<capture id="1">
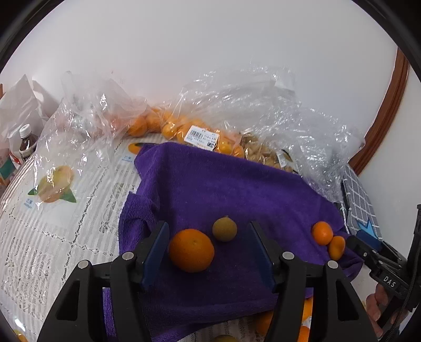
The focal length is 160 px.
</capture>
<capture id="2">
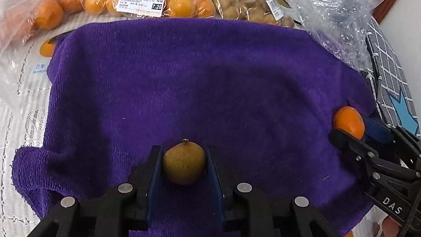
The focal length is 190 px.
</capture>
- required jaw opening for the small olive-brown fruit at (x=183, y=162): 1.1 inches.
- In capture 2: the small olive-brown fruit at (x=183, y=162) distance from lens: 4.2 inches.
